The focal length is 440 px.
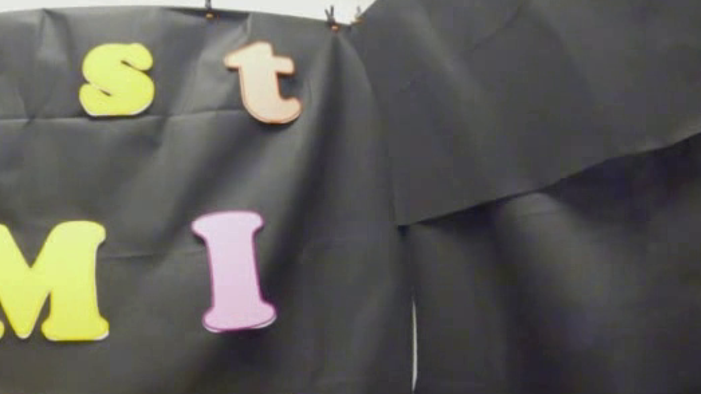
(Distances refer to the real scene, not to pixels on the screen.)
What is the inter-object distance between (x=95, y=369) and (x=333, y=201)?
2.389 feet

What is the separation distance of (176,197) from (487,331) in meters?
0.786

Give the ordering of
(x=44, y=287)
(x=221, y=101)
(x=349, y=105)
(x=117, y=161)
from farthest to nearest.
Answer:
(x=349, y=105) > (x=221, y=101) > (x=117, y=161) > (x=44, y=287)

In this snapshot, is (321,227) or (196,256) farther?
(321,227)

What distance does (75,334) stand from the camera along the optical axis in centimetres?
74.1

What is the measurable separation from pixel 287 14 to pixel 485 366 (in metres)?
1.366

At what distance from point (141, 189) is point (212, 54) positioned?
1.799ft

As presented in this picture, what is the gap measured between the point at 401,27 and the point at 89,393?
1359 mm

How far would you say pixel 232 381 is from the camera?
0.857m

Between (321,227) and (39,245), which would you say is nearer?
(39,245)

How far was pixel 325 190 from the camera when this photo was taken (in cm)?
111.4

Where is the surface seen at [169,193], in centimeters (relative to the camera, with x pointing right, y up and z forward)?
(-42.5, 1.2, 95.4)

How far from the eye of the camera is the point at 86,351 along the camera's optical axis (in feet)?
2.425

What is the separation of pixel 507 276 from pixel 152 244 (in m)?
0.783

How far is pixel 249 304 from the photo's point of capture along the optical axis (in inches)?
36.51

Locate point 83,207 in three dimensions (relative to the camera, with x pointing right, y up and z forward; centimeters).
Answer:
(-61.0, -1.8, 85.7)

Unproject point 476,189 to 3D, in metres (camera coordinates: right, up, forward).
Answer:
(0.279, 0.023, 0.907)

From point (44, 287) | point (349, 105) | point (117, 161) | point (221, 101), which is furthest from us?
point (349, 105)

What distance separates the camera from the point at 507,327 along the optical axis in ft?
2.612

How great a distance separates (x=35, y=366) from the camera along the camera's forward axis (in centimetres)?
66.8

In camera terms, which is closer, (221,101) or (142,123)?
(142,123)

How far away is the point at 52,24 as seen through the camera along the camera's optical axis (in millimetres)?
993

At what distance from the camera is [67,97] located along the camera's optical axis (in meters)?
0.938
